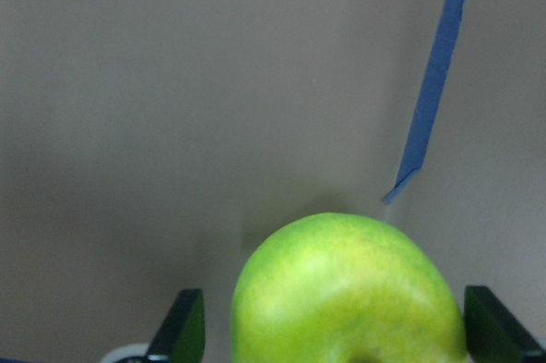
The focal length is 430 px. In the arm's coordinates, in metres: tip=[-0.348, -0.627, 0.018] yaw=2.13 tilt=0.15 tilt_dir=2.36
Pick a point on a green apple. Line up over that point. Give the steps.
Green apple: at (337, 288)
Where the gripper would land: (330, 296)
Gap right in the picture ≈ -0.004 m
Gap up in the picture ≈ 0.016 m
Picture right, in the arm's axes = (cos(yaw), sin(yaw)) = (cos(2.13), sin(2.13)) = (-0.531, 0.848)
Picture up, in the arm's axes = (-sin(yaw), cos(yaw)) = (-0.848, -0.531)
Move = gap right × picture right + gap up × picture up = -0.004 × (-0.531, 0.848) + 0.016 × (-0.848, -0.531) = (-0.011, -0.012) m
Goal = tip + move = (-0.348, -0.627) + (-0.011, -0.012) = (-0.359, -0.639) m
Distance to move = √((-0.011)² + (-0.012)²) = 0.016 m
Already lined up (within 0.02 m)? 0.016 < 0.02, so yes
